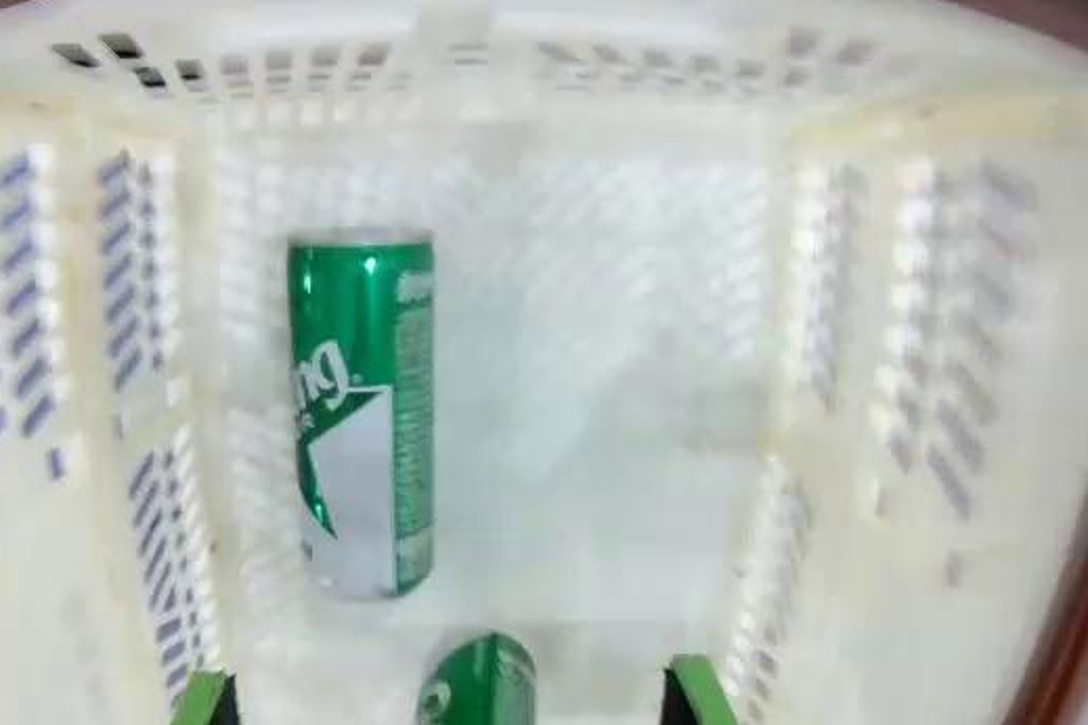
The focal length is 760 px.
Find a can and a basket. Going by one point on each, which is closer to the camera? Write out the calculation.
Can: at (359, 281), depth ≈ 23.9 cm
Basket: at (778, 242), depth ≈ 26.4 cm
Compare the depths: 23.9 < 26.4
Closer to the camera: can
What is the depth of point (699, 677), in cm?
12.6
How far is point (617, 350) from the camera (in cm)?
28.7
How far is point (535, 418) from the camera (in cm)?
30.0
